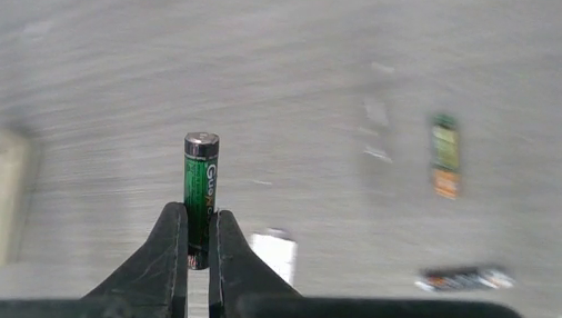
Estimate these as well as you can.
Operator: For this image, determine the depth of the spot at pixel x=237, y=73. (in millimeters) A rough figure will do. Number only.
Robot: 337
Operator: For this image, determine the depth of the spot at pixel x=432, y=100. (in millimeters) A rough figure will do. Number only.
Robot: 286
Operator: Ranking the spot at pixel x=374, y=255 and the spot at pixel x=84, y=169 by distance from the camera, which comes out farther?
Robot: spot at pixel x=84, y=169
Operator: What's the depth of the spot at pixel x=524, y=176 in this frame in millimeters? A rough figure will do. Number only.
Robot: 268
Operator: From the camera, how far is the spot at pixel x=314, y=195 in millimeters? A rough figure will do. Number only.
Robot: 314
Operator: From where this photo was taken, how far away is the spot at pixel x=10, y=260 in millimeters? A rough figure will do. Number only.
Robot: 428
